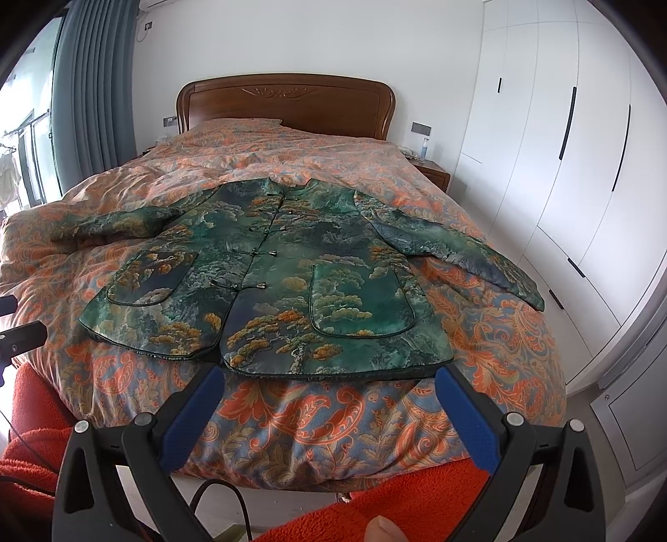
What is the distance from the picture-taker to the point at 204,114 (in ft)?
5.07

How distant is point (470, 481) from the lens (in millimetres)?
206

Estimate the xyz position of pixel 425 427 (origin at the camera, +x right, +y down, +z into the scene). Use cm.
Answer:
(10.8, 15.4, 24.2)

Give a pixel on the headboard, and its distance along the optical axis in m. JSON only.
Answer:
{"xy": [288, 104], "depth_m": 1.596}

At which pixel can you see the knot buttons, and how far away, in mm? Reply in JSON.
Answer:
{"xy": [267, 252], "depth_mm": 431}

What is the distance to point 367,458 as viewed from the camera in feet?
0.77

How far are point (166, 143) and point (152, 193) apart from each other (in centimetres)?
108.7

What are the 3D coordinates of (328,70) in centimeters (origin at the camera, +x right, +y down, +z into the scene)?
(-0.4, -173.8, 149.5)

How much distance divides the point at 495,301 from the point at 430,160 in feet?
7.19

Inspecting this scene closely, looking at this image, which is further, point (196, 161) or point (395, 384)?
point (196, 161)

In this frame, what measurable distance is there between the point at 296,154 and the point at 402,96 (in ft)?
4.52

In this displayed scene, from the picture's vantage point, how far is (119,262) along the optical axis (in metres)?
0.40

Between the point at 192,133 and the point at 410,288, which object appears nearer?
the point at 410,288

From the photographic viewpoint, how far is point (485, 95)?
1477 millimetres

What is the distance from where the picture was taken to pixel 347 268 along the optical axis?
1.333 feet

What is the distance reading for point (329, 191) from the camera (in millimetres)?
674

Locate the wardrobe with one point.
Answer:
[563, 167]

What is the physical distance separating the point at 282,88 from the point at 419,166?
1.24 metres

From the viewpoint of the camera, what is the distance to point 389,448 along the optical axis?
23.7 cm

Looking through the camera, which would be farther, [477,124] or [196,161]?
[477,124]
